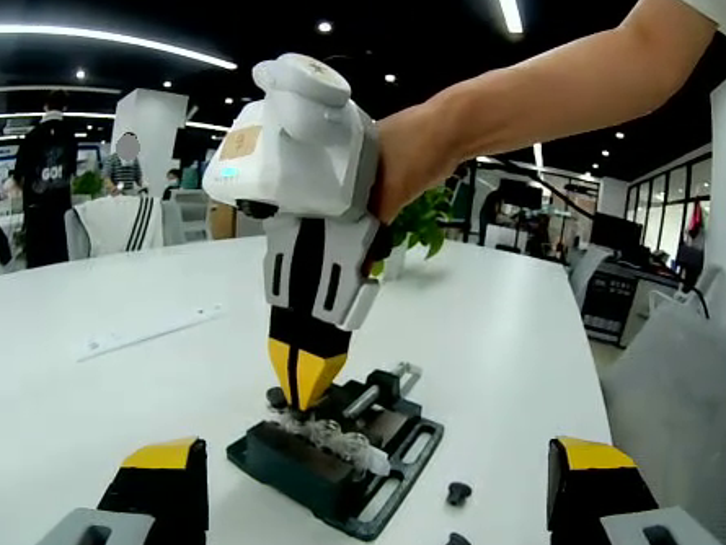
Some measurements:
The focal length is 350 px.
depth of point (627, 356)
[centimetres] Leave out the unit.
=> 38.0
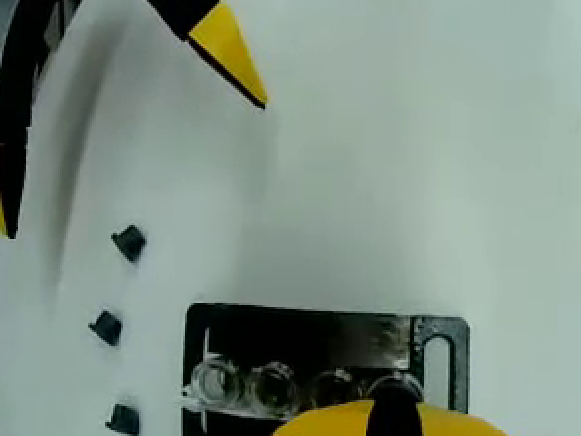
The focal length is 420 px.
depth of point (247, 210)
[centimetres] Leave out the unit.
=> 22.6
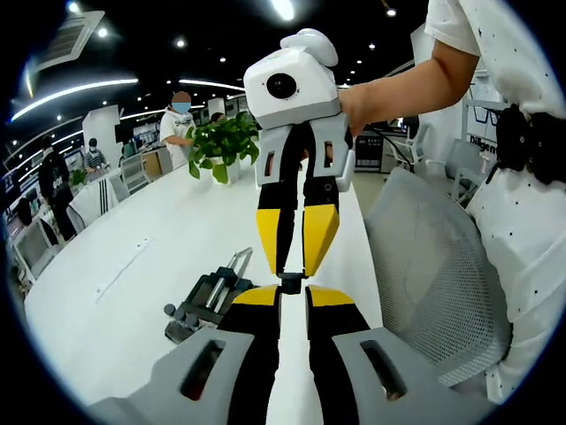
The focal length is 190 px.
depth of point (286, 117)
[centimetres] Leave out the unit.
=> 14.4
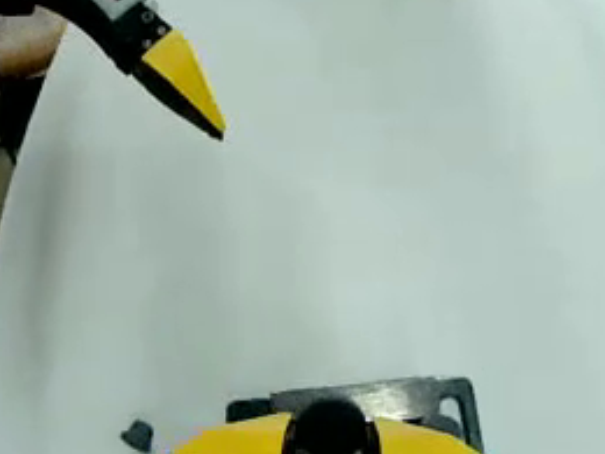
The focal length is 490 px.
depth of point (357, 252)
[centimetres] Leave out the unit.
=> 31.0
